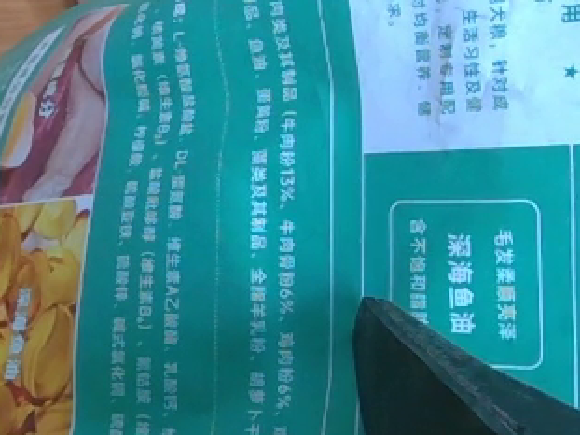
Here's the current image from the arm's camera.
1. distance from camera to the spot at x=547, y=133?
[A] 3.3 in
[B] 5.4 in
B
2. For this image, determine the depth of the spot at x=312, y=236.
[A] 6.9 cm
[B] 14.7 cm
B
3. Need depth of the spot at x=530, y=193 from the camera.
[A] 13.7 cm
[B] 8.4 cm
A
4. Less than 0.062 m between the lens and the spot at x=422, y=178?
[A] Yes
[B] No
B
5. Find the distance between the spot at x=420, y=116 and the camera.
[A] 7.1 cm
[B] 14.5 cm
B
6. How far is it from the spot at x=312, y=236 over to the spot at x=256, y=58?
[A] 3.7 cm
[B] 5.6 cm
A
